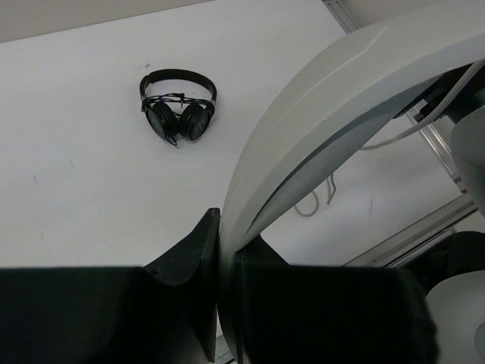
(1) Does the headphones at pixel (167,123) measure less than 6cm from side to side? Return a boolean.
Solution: False
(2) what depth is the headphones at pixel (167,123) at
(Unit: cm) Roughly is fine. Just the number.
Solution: 54
